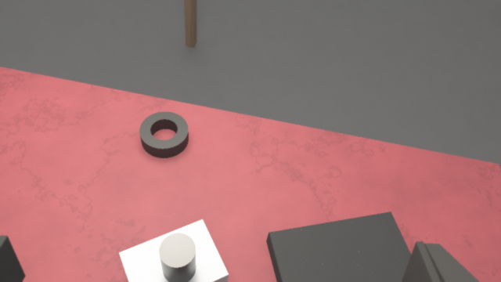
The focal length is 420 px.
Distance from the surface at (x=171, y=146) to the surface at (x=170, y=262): 18.5 cm
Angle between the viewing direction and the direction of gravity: 38°
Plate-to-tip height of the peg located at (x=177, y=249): 3.8 cm
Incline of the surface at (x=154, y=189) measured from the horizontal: 0°
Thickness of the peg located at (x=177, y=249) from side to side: 2.9 cm
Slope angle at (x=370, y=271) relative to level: 0°
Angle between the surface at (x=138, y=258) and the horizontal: 0°
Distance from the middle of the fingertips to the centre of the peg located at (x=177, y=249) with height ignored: 9.4 cm
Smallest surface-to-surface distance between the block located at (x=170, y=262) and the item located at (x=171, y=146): 11.7 cm
